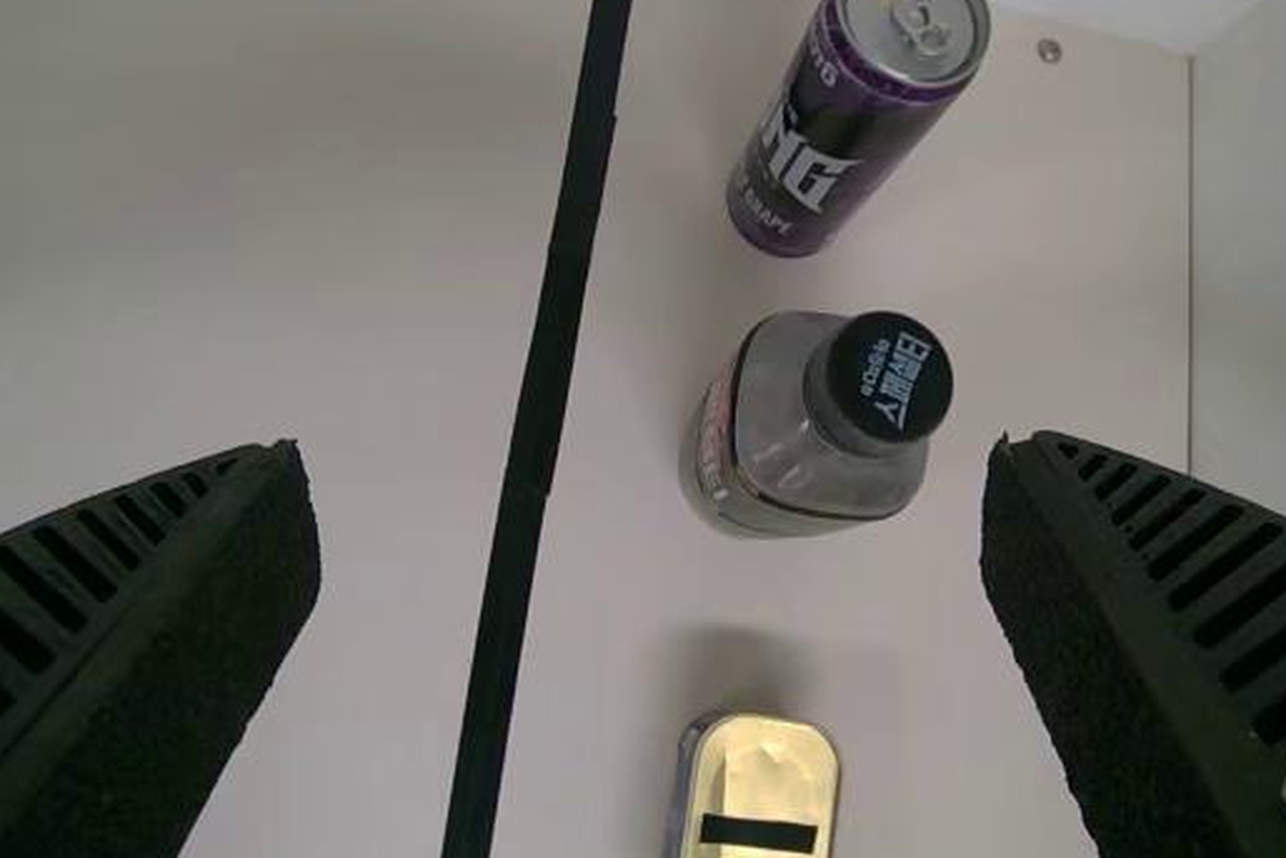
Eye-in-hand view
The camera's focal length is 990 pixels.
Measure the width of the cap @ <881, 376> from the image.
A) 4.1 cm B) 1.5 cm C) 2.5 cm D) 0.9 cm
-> A
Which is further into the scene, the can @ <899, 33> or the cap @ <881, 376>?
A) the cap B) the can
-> B
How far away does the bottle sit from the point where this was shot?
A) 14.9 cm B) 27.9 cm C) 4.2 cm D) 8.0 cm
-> B
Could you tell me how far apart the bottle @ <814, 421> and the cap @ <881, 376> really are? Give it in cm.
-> 2.3 cm
